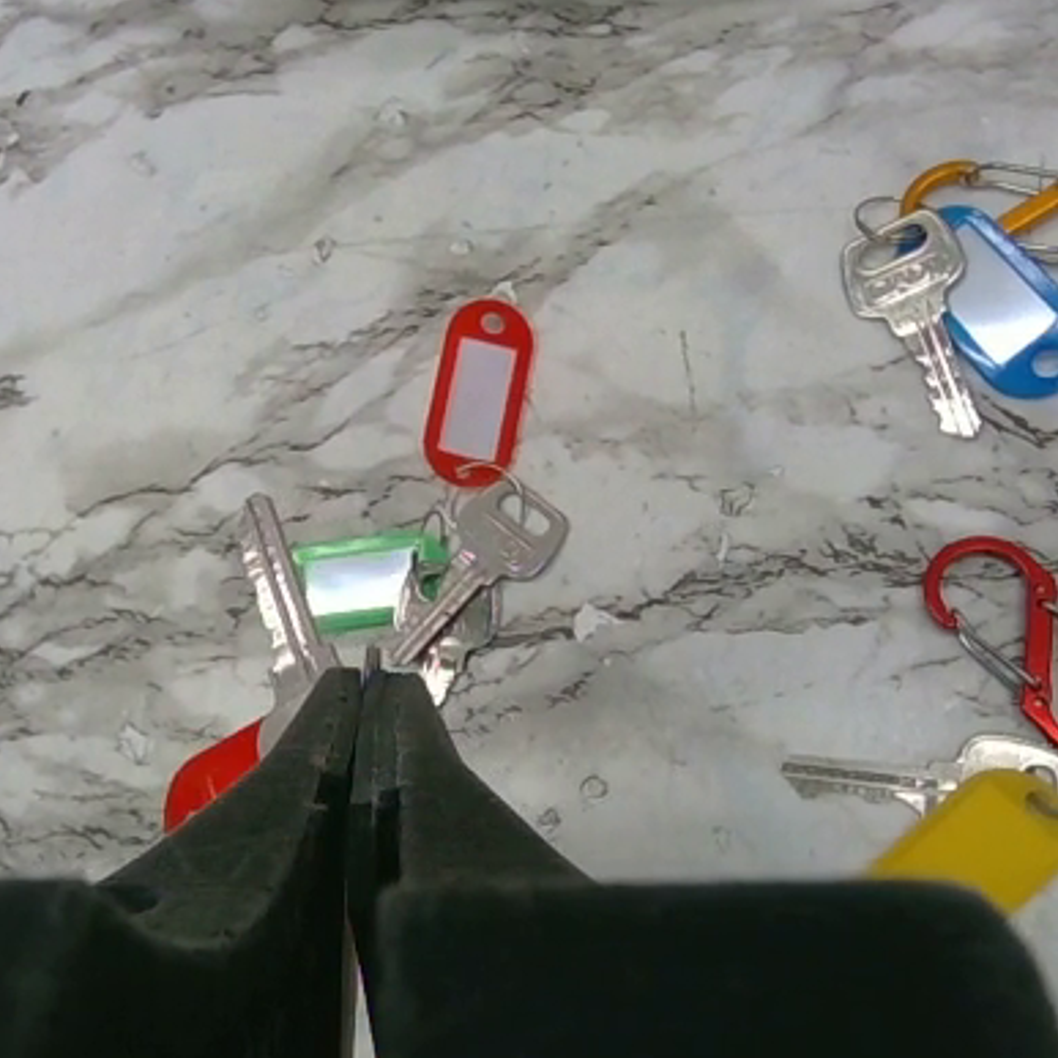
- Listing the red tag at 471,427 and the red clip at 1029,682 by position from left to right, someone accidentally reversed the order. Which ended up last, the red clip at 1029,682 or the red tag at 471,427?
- the red tag
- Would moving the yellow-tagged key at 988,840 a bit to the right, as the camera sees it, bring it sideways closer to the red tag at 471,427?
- no
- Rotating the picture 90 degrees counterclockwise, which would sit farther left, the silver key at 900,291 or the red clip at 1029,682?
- the silver key
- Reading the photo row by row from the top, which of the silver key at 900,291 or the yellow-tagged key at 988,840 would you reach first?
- the silver key
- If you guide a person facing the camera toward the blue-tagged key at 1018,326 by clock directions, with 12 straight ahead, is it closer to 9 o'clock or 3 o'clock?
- 9 o'clock
